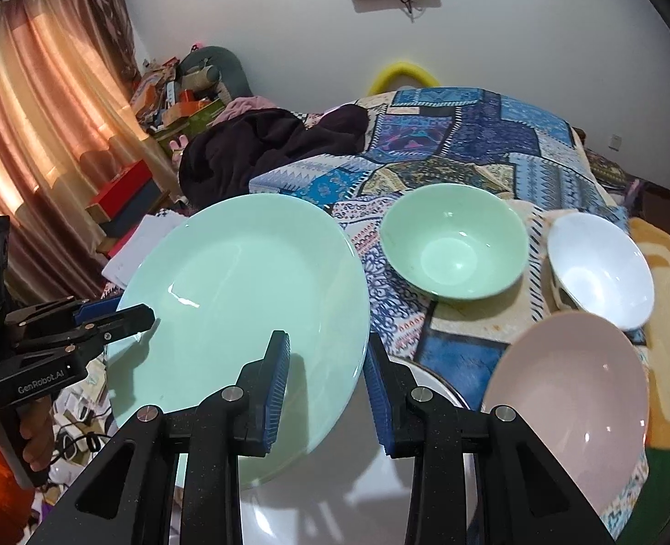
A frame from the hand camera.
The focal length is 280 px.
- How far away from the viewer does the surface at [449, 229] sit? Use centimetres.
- roughly 29.6 cm
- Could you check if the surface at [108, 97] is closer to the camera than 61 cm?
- nope
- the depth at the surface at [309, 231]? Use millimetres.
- roughly 154 mm
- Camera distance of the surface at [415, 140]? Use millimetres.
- roughly 529 mm
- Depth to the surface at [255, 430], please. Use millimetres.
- roughly 65 mm
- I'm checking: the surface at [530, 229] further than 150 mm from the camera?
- yep
